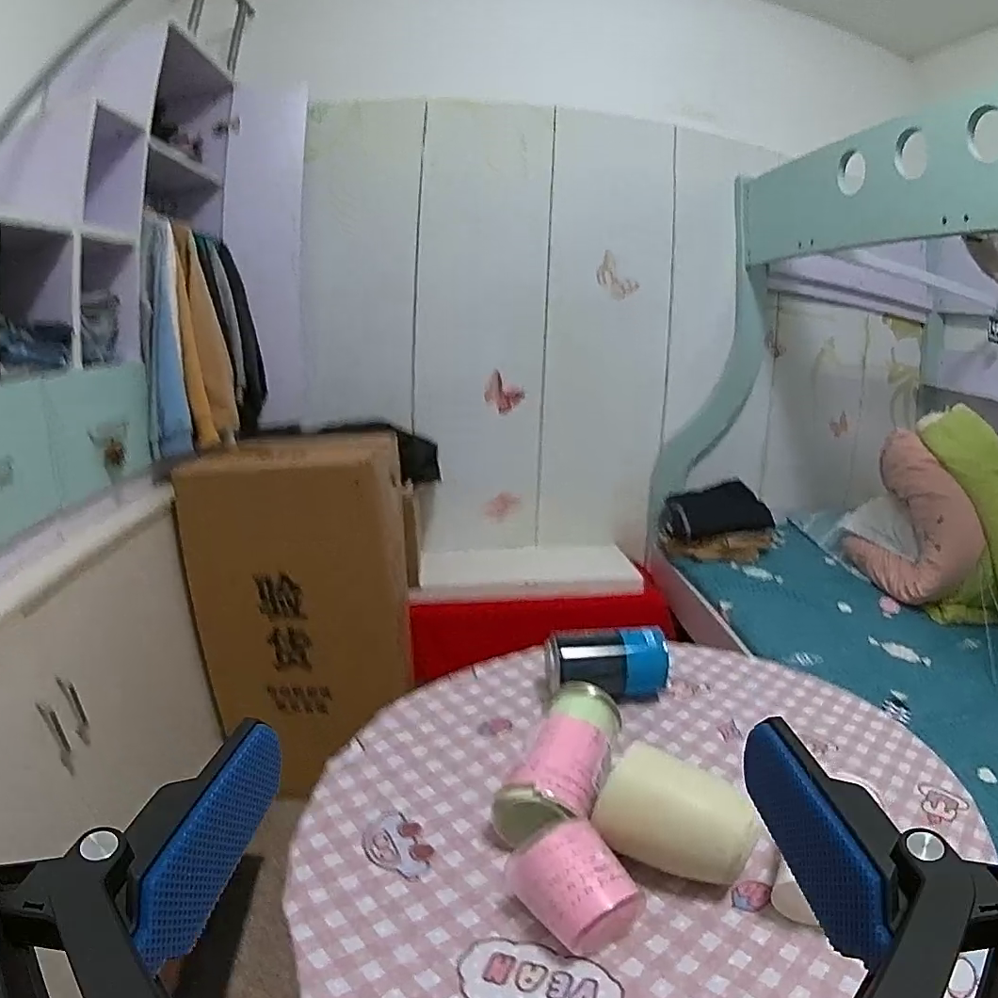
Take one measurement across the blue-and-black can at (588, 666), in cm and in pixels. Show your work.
True size: about 11.6 cm
Edges: (546, 669), (668, 661)
Size in pixels = sqrt((668 - 546)^2 + (669 - 661)^2) = 122 px
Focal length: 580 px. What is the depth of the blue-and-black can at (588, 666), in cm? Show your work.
Distance = focal length * true size / size in pixels = 580 * 11.6 / 122 = 55.1 cm
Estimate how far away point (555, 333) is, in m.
1.658
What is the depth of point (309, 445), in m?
1.242
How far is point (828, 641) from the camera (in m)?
1.198
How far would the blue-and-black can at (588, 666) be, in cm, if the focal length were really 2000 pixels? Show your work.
Distance = focal length * true size / size in pixels = 2000 * 11.6 / 122 = 190.2 cm
